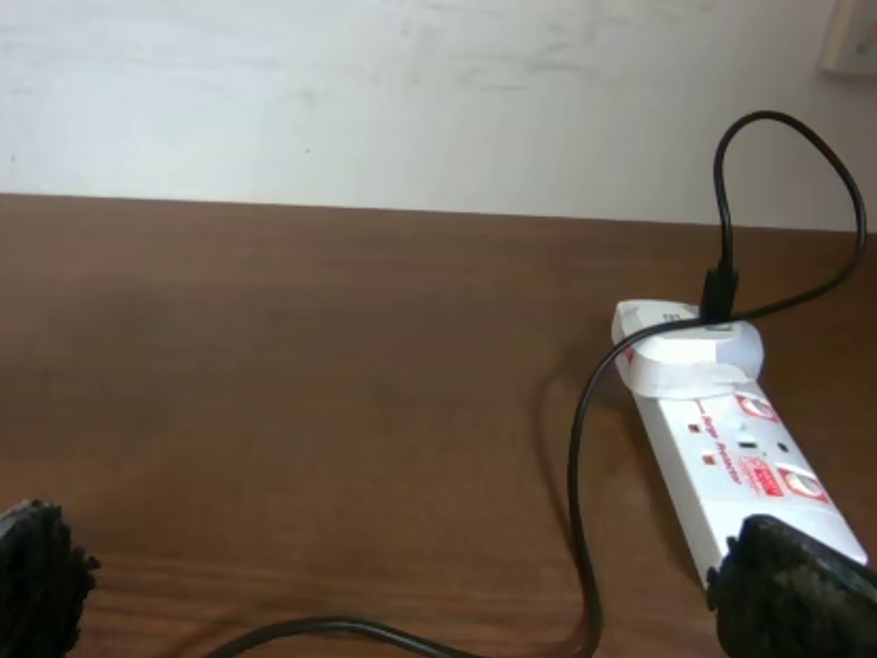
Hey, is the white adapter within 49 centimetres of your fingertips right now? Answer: yep
